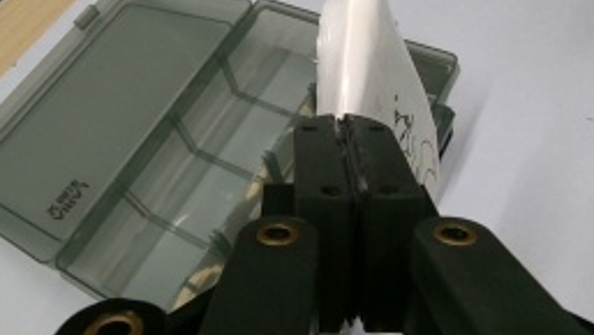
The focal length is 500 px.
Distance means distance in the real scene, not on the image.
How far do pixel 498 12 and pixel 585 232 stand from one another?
16.0cm

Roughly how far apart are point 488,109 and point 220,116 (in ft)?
0.539

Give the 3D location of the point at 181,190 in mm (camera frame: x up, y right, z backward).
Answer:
(-13, -68, -296)

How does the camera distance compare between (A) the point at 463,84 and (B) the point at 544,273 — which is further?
(A) the point at 463,84

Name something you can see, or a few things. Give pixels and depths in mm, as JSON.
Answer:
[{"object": "bag", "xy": [368, 84], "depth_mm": 116}, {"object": "open box", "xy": [153, 169], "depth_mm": 287}]

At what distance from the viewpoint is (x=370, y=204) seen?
0.265ft

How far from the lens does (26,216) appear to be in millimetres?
290

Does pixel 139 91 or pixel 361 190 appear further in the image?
pixel 139 91

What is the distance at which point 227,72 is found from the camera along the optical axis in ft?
1.022

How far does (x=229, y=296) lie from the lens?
0.062 metres

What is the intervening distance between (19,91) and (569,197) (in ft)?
1.152

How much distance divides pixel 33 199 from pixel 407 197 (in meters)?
0.278

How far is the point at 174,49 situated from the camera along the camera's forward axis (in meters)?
0.343

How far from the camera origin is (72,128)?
1.074 feet

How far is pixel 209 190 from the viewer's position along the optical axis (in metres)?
0.294

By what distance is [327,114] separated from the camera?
4.48 inches

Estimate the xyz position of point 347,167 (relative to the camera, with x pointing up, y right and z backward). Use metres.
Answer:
(0.000, 0.009, -0.093)

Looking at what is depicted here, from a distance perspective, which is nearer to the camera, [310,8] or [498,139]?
[498,139]
